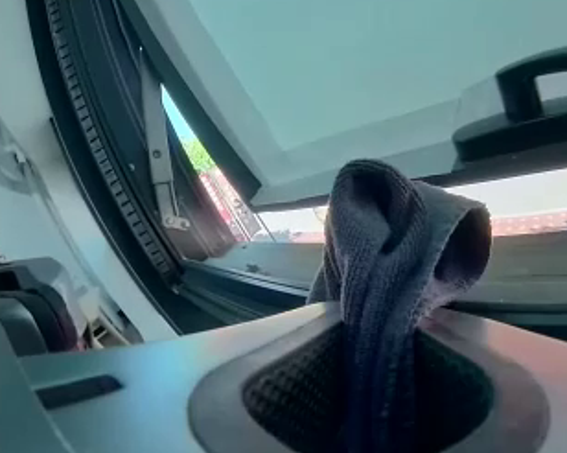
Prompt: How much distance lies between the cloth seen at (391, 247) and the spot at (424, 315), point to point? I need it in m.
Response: 0.026

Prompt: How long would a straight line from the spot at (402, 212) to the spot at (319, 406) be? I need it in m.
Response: 0.073

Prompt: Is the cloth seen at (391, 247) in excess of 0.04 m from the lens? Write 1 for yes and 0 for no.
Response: 1

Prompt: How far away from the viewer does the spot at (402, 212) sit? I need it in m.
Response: 0.090

